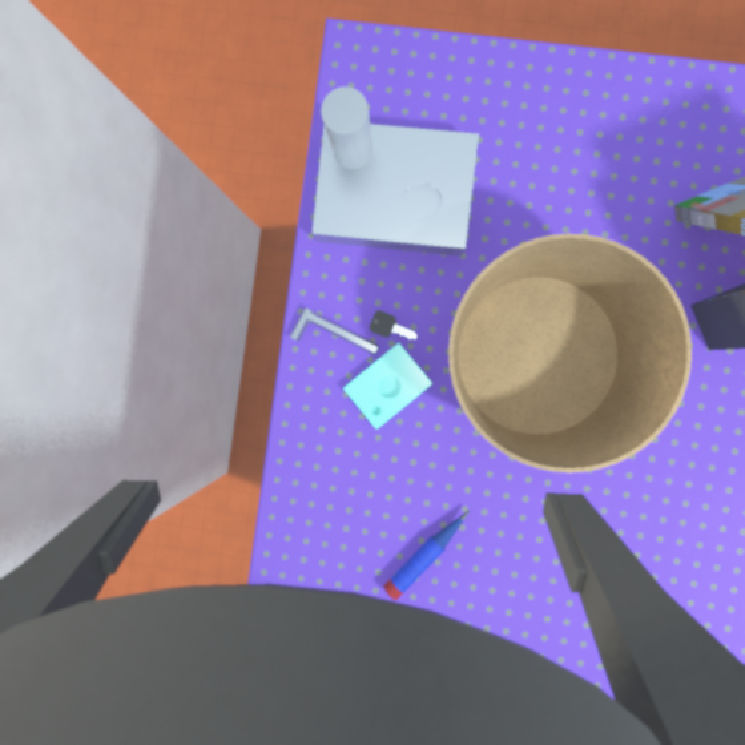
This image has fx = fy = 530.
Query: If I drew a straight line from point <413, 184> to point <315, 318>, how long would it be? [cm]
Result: 13
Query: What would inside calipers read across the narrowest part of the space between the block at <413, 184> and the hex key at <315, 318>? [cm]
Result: 6
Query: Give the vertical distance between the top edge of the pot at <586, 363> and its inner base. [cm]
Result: 8
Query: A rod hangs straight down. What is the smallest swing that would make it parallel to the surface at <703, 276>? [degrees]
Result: 90
